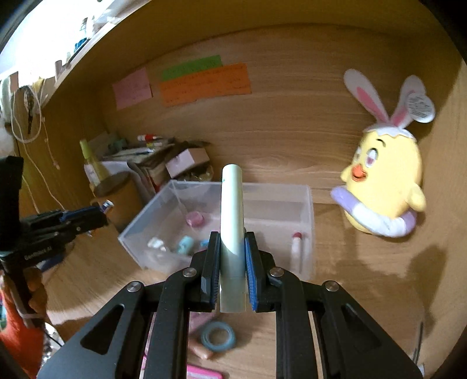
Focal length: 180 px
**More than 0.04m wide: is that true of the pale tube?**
nope

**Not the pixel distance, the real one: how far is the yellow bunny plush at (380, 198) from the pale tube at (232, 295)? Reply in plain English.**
A string stretched from the yellow bunny plush at (380, 198) to the pale tube at (232, 295) would measure 0.226m.

